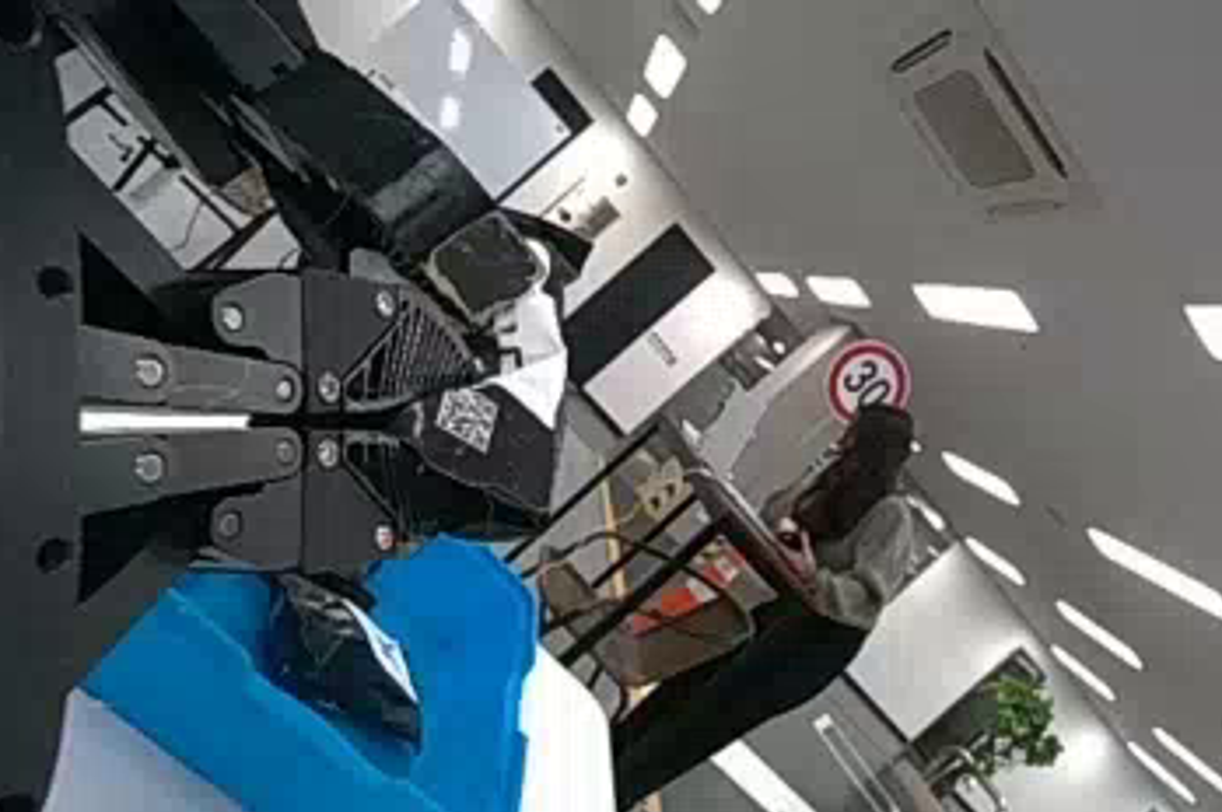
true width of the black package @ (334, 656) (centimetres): 6
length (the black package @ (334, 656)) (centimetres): 9
